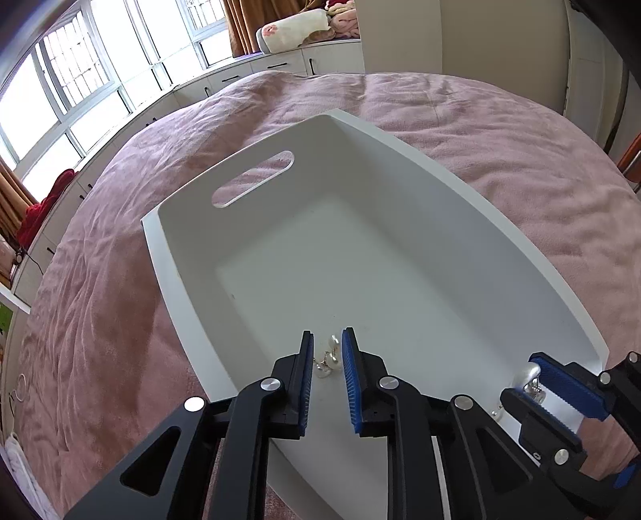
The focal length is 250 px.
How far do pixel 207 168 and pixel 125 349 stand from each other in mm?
274

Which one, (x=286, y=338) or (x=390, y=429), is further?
(x=286, y=338)

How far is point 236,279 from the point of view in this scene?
0.226 metres

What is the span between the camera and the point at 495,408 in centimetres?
14.6

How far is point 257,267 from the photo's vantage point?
0.756 feet

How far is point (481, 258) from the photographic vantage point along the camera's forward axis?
13.9 centimetres

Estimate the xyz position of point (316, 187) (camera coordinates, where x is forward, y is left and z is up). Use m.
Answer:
(0.238, 0.006, 0.089)

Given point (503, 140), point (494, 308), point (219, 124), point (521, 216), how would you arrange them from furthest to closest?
point (219, 124)
point (503, 140)
point (521, 216)
point (494, 308)

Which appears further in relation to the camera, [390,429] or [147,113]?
[147,113]

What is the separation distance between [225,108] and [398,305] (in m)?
0.501

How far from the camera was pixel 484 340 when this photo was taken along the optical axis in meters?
0.175

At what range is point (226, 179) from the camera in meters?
0.171

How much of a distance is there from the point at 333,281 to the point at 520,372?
7.57 inches

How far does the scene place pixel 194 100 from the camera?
133.3 cm

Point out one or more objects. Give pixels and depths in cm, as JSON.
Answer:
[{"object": "white tray", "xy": [180, 280], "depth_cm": 11.5}]

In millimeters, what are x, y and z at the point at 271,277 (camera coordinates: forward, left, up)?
(224, 48, -1)

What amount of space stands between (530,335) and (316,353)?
167 millimetres

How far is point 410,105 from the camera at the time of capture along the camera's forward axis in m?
0.380
